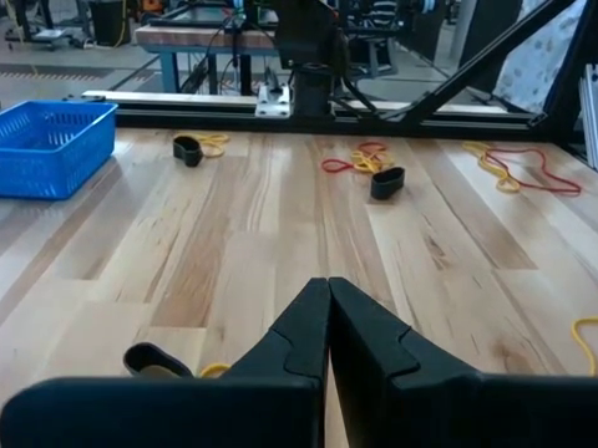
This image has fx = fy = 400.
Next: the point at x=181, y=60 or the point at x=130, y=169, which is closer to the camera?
point at x=130, y=169
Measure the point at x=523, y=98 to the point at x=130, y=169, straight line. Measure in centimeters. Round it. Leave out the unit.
355
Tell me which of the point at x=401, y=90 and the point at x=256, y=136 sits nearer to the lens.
point at x=256, y=136
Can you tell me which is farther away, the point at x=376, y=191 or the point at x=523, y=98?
point at x=523, y=98
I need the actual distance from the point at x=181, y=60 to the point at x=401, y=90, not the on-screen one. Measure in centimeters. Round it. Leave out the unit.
204
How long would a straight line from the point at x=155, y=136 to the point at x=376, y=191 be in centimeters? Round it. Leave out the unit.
32
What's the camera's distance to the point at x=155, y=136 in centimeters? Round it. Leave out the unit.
55
